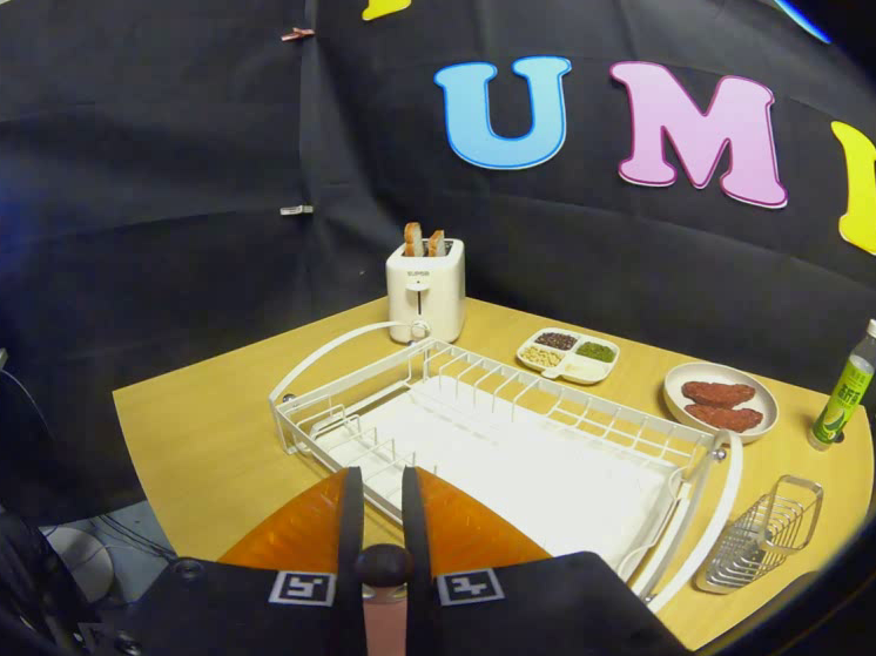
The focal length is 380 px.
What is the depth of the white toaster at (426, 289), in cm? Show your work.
Real span ≈ 12.3 cm
Endpoints: (388, 291), (464, 289)
Span in pixels = √((464 − 388)² + (291 − 289)²) = 76 px
Depth = focal length × real span / span in pixels = 380 × 12.3 / 76 = 61.5 cm
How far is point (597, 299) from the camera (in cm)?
70.2
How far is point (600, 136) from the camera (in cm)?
57.2
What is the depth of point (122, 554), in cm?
73.9
